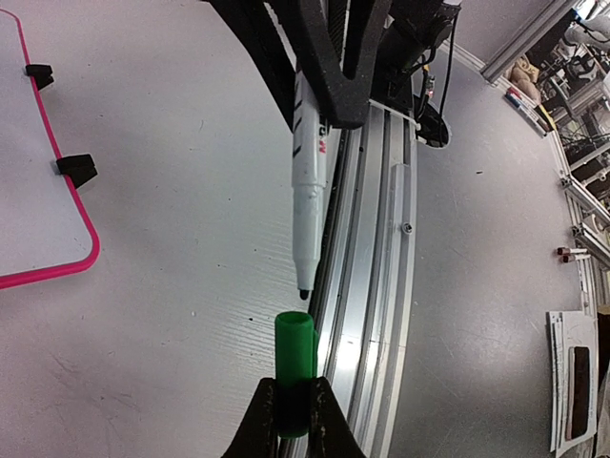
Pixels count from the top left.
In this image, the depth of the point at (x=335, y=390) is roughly 247 mm.
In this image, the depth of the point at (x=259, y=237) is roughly 290 mm.
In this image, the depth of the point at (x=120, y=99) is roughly 295 mm.
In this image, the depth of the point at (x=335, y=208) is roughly 326 mm.
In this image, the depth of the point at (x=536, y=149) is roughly 542 mm.
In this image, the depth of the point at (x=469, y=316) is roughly 323 mm.
